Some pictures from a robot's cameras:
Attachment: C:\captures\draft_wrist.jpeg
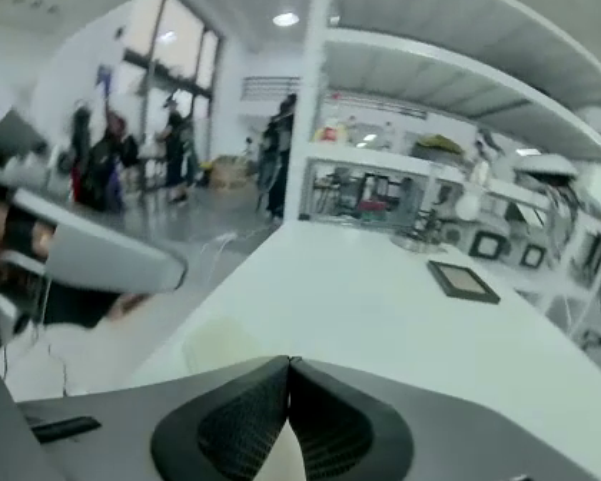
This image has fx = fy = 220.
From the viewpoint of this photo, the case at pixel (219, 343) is 0.18 m away.
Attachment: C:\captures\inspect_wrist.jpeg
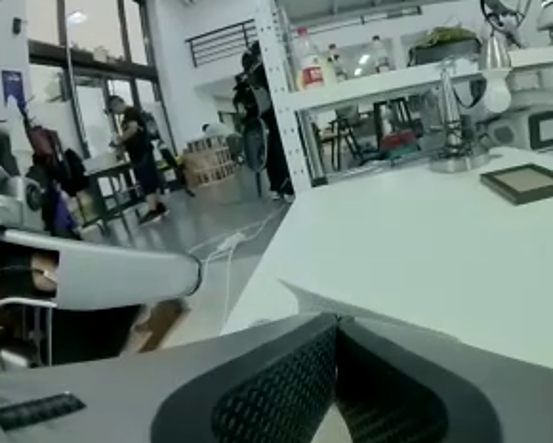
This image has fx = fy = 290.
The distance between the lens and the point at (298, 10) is 1.00 m.
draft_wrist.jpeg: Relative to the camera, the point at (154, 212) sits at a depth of 2.64 m.
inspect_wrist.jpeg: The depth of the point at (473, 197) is 0.39 m.
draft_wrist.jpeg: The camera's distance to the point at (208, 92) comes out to 4.85 m.
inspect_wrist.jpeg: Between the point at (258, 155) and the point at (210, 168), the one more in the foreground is the point at (258, 155).
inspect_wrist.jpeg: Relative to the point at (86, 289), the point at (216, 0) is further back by 4.76 m.
